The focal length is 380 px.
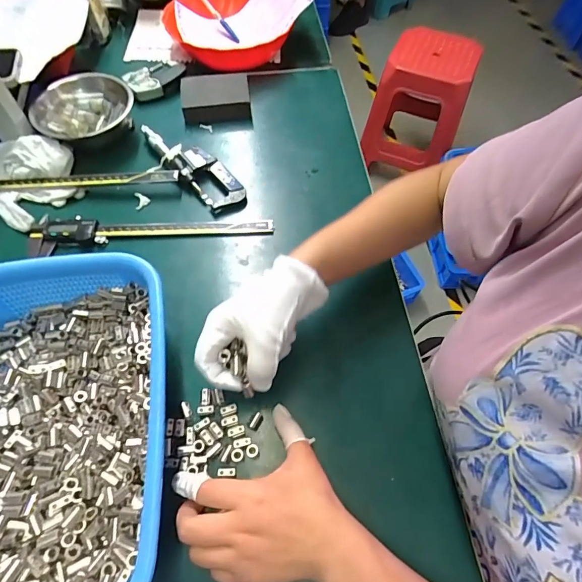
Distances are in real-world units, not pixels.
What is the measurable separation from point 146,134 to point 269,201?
0.662 feet

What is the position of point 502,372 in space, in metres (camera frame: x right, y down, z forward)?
(0.128, 0.050, 0.233)

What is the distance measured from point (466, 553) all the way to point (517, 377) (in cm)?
16.9

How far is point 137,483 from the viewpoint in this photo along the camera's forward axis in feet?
0.961

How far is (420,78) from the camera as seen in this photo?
128.9 cm

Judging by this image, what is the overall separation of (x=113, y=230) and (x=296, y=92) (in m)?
0.343

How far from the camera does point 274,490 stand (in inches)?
11.25

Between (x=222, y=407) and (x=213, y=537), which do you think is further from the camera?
(x=222, y=407)

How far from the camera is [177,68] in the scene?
0.602 metres

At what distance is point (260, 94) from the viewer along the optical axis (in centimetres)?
58.1

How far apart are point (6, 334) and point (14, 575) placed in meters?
0.213

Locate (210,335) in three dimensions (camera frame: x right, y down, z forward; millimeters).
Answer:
(-67, 37, 319)

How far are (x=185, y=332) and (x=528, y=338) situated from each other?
13.03 inches

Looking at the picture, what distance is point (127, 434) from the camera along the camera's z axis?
31.5cm

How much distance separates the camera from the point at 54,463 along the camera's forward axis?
0.314 metres

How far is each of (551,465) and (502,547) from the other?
0.071m

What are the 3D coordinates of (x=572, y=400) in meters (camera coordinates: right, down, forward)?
(0.147, 0.057, 0.202)

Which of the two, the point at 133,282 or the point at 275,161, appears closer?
the point at 133,282

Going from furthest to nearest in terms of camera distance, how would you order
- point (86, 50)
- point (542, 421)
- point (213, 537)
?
point (86, 50)
point (213, 537)
point (542, 421)

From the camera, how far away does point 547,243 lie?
224 millimetres

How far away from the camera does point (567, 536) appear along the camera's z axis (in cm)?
20.5

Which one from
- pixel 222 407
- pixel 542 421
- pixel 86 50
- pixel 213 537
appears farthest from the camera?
pixel 86 50

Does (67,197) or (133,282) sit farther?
(67,197)
